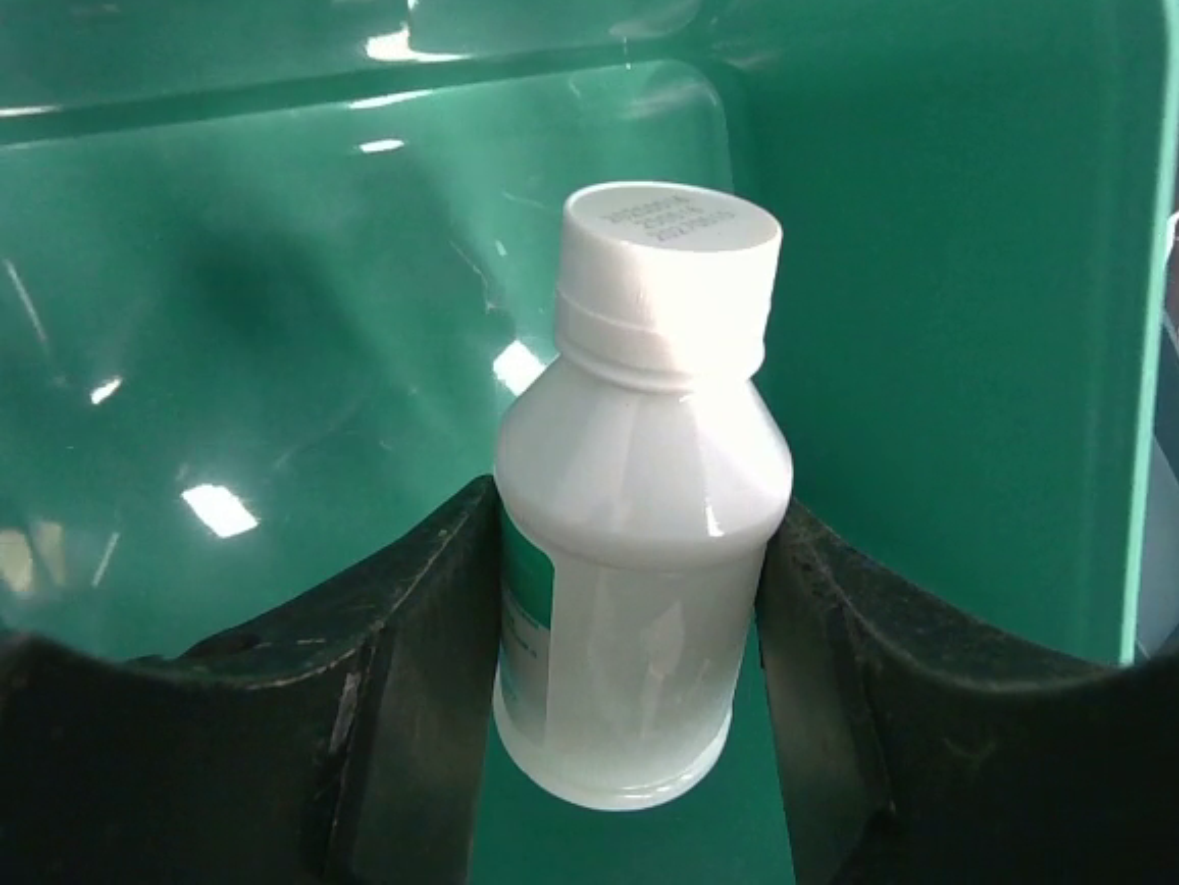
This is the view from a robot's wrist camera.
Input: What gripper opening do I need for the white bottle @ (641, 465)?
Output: 0.041 meters
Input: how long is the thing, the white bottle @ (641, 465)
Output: 0.100 meters
